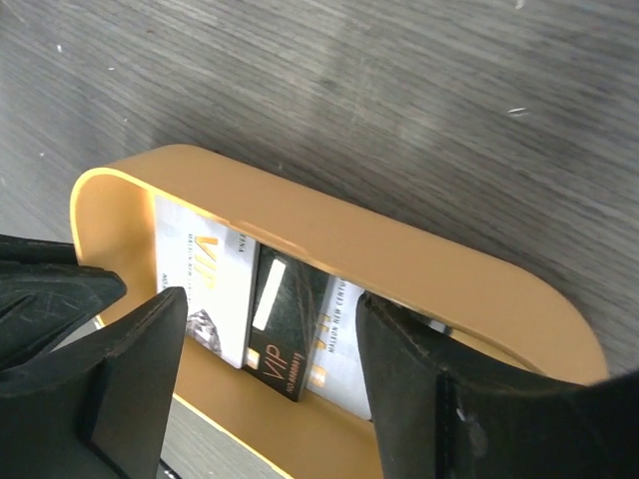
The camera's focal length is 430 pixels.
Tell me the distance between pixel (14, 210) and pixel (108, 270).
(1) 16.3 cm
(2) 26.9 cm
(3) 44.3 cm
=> (1)
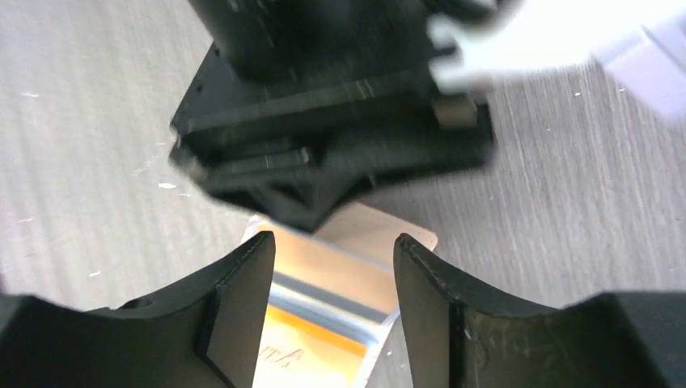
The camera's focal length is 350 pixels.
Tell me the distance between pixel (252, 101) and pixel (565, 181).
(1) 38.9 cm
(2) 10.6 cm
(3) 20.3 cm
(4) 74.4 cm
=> (3)
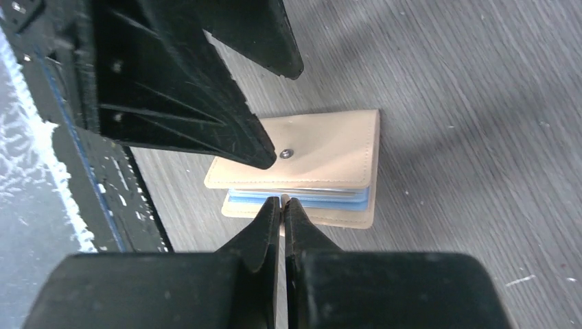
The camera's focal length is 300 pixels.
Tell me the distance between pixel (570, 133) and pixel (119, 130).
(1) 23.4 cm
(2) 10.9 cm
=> (1)
